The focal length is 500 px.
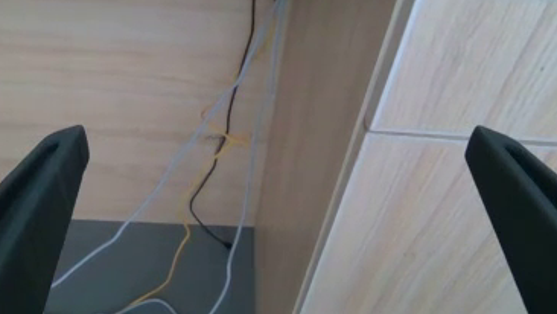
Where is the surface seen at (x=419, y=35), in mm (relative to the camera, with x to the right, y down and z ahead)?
(86, -74, 317)

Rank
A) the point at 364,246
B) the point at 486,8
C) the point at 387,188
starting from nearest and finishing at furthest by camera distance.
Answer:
the point at 486,8 < the point at 387,188 < the point at 364,246

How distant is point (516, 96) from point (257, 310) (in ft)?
2.91

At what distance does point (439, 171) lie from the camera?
0.41 m

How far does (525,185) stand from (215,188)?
113.0 cm

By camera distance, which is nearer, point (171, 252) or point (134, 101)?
point (134, 101)

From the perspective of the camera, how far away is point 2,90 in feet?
3.24

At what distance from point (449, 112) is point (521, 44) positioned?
62 mm

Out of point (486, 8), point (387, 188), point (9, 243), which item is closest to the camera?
point (9, 243)

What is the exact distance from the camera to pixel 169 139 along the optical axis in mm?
1100

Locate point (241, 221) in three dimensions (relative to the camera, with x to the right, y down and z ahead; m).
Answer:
(-0.097, 0.168, 1.306)

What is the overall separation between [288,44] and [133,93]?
351 mm

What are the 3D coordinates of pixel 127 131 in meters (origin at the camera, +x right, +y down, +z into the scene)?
(-0.326, -0.053, 1.077)

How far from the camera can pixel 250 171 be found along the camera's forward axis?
3.863 feet

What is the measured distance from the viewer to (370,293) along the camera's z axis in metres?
0.56

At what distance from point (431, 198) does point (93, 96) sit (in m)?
0.78

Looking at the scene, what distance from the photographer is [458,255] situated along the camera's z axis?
50.4 centimetres

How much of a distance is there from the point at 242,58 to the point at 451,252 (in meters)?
0.58

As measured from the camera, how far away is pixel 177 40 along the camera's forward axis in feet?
3.01

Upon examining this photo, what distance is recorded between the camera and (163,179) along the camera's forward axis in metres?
1.19

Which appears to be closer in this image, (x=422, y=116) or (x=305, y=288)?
(x=422, y=116)

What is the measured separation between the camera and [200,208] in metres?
1.27

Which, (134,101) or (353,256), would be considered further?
(134,101)
